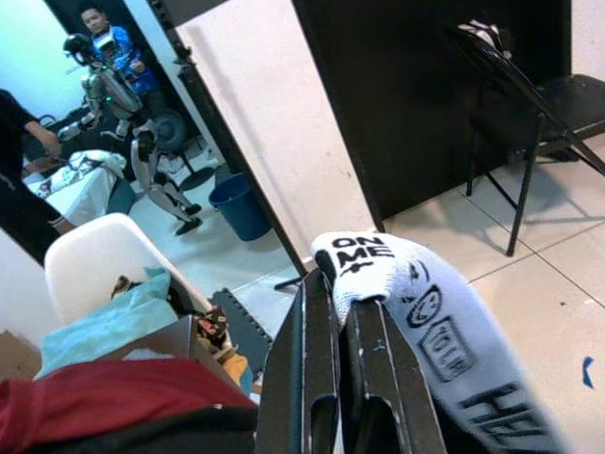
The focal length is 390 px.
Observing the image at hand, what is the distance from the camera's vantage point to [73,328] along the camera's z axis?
2.537 feet

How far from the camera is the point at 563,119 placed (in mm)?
1112

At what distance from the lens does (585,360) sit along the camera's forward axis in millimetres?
924

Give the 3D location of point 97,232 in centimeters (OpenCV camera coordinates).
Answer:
(-44.5, 1.2, 85.5)

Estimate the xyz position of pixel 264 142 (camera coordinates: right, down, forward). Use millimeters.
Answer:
(-118, -264, 1221)

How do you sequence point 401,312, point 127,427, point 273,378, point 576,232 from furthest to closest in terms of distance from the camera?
point 576,232 > point 127,427 > point 401,312 > point 273,378

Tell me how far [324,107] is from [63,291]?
0.854 meters

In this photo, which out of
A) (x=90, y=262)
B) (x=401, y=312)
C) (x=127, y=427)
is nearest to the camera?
(x=401, y=312)

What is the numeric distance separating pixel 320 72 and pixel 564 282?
92.0 cm

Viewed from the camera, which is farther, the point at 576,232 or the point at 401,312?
the point at 576,232

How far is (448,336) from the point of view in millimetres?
120

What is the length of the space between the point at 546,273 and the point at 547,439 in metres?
1.171

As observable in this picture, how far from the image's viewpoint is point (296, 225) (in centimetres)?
135.8

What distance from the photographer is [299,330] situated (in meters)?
0.081

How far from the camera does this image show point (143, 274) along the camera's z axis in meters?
0.879

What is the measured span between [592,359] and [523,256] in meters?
0.357

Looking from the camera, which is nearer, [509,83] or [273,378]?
[273,378]

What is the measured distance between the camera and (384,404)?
0.066 m

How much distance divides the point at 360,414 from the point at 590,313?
3.929ft

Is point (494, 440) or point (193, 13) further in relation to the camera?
point (193, 13)

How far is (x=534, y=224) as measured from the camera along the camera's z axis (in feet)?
4.199

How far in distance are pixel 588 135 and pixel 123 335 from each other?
124.1cm

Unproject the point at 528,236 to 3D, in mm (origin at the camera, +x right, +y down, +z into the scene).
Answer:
(729, 31, 1252)
